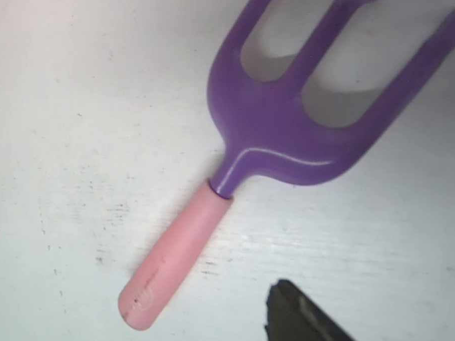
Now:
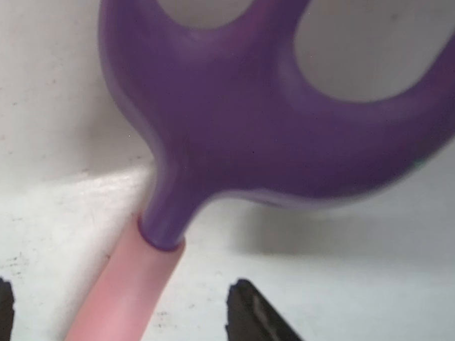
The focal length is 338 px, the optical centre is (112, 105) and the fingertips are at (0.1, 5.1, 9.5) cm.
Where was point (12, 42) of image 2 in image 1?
[159, 73]
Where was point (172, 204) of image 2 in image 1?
[231, 171]
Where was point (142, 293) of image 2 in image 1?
[204, 223]
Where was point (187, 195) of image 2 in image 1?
[240, 167]
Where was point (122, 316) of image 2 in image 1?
[190, 237]
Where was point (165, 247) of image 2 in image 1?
[224, 196]
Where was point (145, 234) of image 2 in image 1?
[212, 188]
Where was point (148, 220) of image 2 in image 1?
[215, 179]
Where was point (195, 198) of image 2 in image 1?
[244, 170]
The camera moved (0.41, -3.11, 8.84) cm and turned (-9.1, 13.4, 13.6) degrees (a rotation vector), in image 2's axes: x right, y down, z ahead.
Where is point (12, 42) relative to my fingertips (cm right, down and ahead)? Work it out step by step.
In image 1: (159, 73)
Lens distortion: small
Without the rotation = (159, 73) rotated by (9.1, -13.4, -13.6) degrees = (65, 17)
Disparity in x = 65 - 12 = 53 px
Pixels from centre = 65 - 112 = -47 px
Depth = (focal length * move right - pixels from centre * move ahead) / disparity = (338 * 0.41 - (-47) * 8.84) / 53 = (138.58 - (-415.48)) / 53 = 554.06 / 53 = 10.5 cm
Right of the camera: about -3.1 cm
Down from the camera: about -1.8 cm
Offset = (right, down, depth) - fingertips = (-3.1, -1.8, 10.5) - (0.1, 5.1, 9.5) = (-3.2, -6.9, 1.0) cm
Between the fingers? no
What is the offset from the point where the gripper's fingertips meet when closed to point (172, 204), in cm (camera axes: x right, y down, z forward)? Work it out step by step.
In image 1: (231, 171)
Lens distortion: small
Without the rotation = (231, 171) rotated by (9.1, -13.4, -13.6) degrees = (152, 96)
Disparity in y = 96 - 204 = -108 px
Pixels from centre = 96 - 105 = -9 px
Depth = (focal length * move down - pixels from centre * move ahead) / disparity = (338 * (-3.11) - (-9) * 8.84) / (-108) = (-1051.18 - (-79.56)) / (-108) = -971.62 / (-108) = 9.0 cm
Right of the camera = (x - centre x) * depth / focal length = (172 - 112) * 9.0 / 338 = 1.6 cm
Down from the camera = (y - centre y) * depth / focal length = (204 - 105) * 9.0 / 338 = 2.6 cm
Offset = (right, down, depth) - fingertips = (1.6, 2.6, 9.0) - (0.1, 5.1, 9.5) = (1.5, -2.5, -0.5) cm
Between the fingers? no
